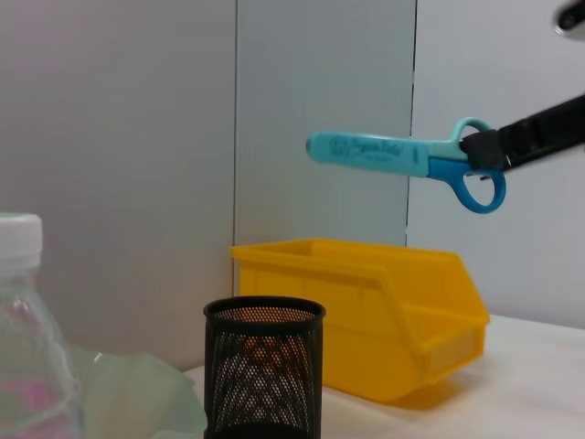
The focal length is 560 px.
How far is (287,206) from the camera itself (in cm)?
66.1

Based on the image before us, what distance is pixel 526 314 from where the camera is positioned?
2.653 ft

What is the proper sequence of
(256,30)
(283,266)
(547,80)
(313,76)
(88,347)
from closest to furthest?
(88,347), (283,266), (256,30), (313,76), (547,80)

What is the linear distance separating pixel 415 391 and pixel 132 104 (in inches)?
14.12

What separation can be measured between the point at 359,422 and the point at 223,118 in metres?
0.32

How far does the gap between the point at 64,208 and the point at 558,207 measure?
0.65 meters

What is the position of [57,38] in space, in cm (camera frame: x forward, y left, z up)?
(43.2, 17.6, 14.1)

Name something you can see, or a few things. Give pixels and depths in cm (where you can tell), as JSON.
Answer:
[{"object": "pen holder", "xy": [263, 366], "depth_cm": 34.3}, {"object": "scissors", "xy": [403, 158]}]

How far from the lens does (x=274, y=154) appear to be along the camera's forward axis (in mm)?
637

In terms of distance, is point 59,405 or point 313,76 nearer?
point 59,405

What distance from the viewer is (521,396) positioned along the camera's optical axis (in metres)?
0.50

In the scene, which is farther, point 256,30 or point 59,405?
point 256,30

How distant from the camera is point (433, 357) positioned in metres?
0.45

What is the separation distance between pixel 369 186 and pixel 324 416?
42.5cm

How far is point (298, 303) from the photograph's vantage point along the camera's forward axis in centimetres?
40.6

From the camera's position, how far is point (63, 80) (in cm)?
43.7

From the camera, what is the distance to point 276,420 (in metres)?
0.35

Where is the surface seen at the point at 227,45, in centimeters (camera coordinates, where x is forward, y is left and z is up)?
(56.8, 6.0, 18.0)
